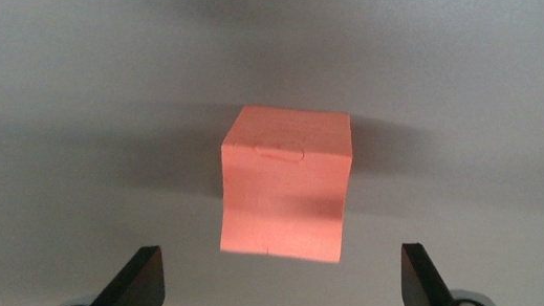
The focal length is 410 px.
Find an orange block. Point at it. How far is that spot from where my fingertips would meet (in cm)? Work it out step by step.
Where the fingertips would meet: pixel (283, 251), depth ≈ 16.4 cm
Orange block: pixel (284, 157), depth ≈ 18.8 cm
Forward = object depth − fingertip depth = 18.8 − 16.4 = 2.4 cm
Right of the fingertips ≈ -0.1 cm
Down from the fingertips ≈ -3.5 cm
Total distance = √(forward² + right² + down²) = √(2.4² + (-0.1)² + (-3.5)²) = 4.2 cm
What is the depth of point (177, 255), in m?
0.289
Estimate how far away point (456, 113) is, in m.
0.242
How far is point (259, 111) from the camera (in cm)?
23.9
